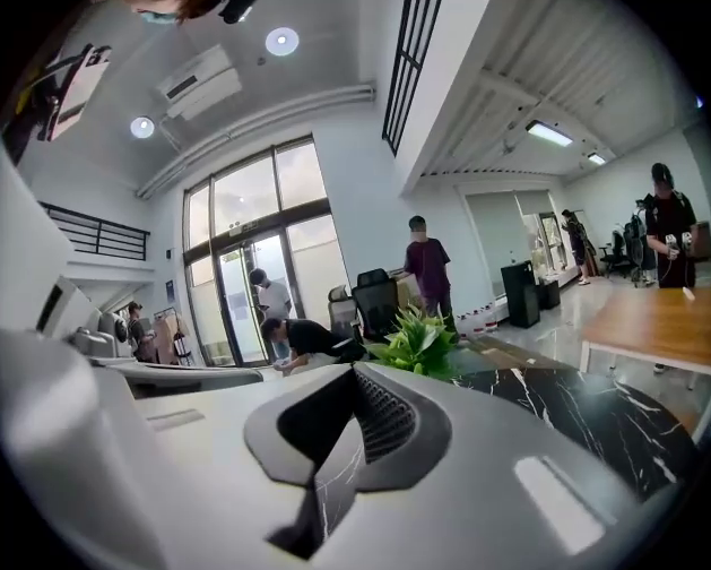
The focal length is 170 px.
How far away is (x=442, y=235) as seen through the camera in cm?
258.1

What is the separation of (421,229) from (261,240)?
2740 millimetres

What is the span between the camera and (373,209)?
2.610m

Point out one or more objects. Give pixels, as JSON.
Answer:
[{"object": "plant", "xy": [423, 338]}]

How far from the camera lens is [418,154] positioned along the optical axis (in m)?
1.601

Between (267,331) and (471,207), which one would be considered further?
(471,207)

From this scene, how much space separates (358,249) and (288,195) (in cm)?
174.0

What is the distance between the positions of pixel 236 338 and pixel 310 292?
1854mm

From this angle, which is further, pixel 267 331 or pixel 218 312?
pixel 218 312

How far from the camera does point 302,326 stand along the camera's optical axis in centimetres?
148.8

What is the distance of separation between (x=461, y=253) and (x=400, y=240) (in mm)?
1090

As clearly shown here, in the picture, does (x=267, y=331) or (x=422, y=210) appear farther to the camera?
(x=422, y=210)

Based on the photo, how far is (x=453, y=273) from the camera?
2569mm

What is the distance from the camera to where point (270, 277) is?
2922 millimetres

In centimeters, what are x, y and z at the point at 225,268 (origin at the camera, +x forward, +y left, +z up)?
(293.0, 258.9, 31.8)

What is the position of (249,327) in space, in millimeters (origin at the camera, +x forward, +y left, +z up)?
(2944, 2040, -820)

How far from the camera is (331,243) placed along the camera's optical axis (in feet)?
9.465

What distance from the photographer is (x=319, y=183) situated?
2843mm
